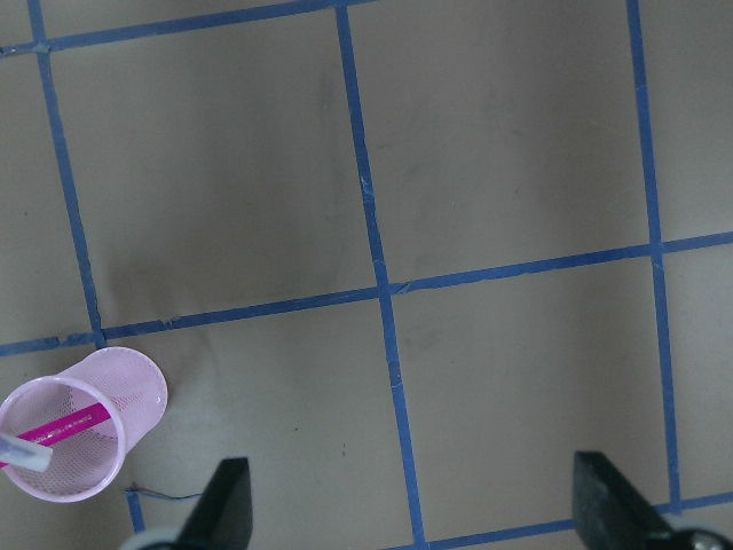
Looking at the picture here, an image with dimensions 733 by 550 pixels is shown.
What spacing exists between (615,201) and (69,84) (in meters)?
0.463

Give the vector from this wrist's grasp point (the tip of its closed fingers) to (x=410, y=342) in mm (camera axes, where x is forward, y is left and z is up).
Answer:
(303, -25, -1)

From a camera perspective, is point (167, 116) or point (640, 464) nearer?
point (167, 116)

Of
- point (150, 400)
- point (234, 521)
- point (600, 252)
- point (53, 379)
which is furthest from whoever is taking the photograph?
point (600, 252)

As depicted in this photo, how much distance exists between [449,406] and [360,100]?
10.76 inches

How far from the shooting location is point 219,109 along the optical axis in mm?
436

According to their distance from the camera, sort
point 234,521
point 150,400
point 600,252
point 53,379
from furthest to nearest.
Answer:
1. point 600,252
2. point 150,400
3. point 53,379
4. point 234,521

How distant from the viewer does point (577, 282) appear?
0.461 m

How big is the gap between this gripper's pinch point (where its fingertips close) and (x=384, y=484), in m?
0.344

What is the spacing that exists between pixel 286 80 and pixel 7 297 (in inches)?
11.75

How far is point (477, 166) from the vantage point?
44.7 cm

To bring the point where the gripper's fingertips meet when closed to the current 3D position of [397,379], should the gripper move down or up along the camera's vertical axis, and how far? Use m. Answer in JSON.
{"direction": "down", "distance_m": 0.034}

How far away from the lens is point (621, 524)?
0.384 ft

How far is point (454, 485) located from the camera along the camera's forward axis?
1.575 feet

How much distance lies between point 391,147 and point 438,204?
0.062 meters

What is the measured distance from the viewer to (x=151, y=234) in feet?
1.466

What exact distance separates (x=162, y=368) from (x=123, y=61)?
256mm

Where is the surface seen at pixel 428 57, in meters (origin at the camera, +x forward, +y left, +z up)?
(0.436, -0.049, 0.178)

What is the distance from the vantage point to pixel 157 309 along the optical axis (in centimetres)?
45.4

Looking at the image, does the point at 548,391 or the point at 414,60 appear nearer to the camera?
the point at 414,60

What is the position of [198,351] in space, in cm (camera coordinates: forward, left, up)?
(46.0, 14.7, -6.6)

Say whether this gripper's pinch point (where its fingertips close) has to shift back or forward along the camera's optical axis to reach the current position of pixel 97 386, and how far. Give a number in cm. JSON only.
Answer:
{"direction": "forward", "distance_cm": 21.6}

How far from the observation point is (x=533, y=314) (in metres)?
0.463

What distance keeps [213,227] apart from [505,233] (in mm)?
247

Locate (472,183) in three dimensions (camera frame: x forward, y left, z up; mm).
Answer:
(449, -87, 77)

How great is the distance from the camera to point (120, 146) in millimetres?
438
